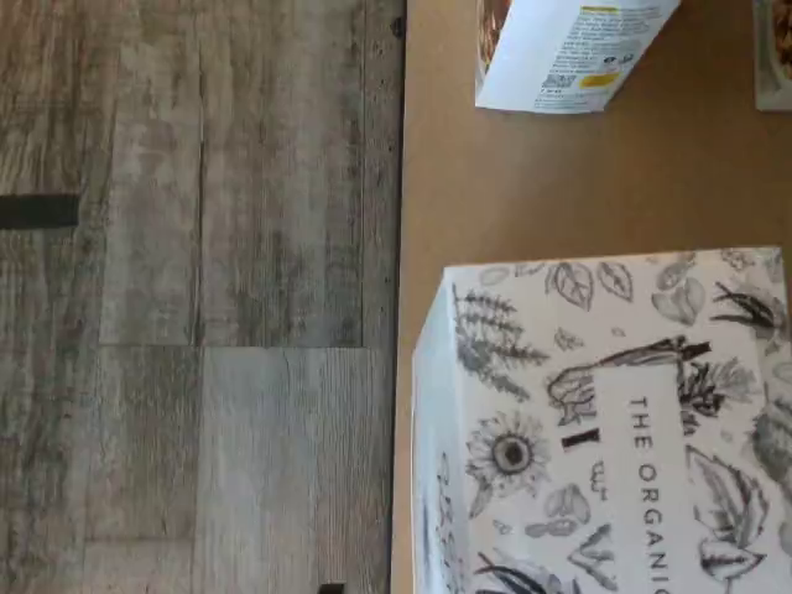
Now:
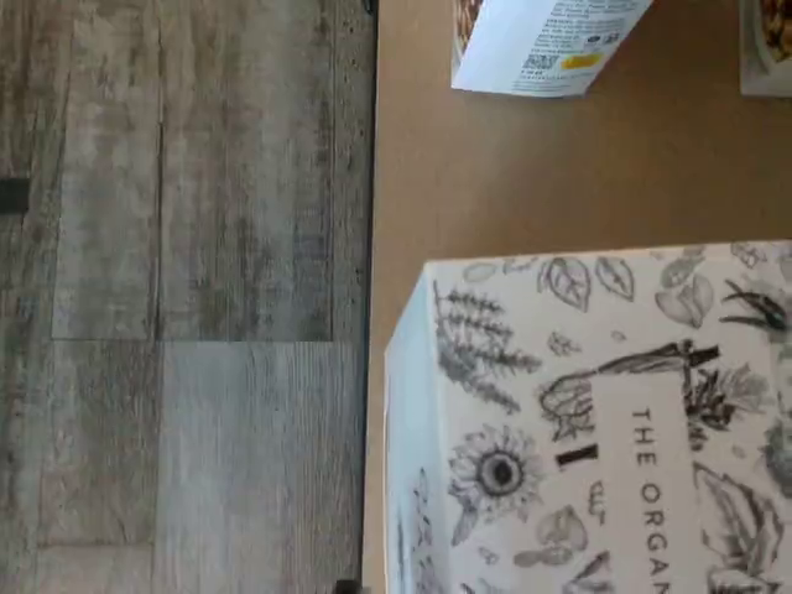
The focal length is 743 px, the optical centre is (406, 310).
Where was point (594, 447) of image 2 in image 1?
[596, 431]
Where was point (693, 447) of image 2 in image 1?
[686, 432]
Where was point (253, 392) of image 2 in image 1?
[287, 396]
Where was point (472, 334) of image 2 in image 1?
[487, 331]
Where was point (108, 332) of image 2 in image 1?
[152, 338]
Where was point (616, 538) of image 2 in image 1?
[616, 513]
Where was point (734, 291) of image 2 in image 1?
[724, 292]
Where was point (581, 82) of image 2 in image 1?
[598, 99]
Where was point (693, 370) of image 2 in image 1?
[686, 363]
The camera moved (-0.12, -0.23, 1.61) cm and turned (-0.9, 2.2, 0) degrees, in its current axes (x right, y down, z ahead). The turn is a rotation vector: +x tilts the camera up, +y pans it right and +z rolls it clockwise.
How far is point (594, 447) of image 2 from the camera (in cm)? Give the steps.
In image 1: (596, 431)
Lens distortion: small
Without the rotation = (596, 431) rotated by (0.9, -2.2, 0) degrees = (565, 418)
Shift in x = 565 − 594 = -29 px
Pixels from centre = 565 − 406 = 159 px
Depth = (focal length × move right − pixels from centre × move ahead) / shift = (743 × (-0.12) − 159 × 1.61) / (-29) = (-89.16 − 255.99) / (-29) = -345.15 / (-29) = 11.9 cm
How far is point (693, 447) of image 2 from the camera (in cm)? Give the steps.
In image 1: (686, 432)
Lens distortion: small
Without the rotation = (686, 432) rotated by (0.9, -2.2, 0) degrees = (653, 418)
Shift in x = 653 − 693 = -40 px
Pixels from centre = 653 − 406 = 247 px
Depth = (focal length × move right − pixels from centre × move ahead) / shift = (743 × (-0.12) − 247 × 1.61) / (-40) = (-89.16 − 397.67) / (-40) = -486.83 / (-40) = 12.2 cm
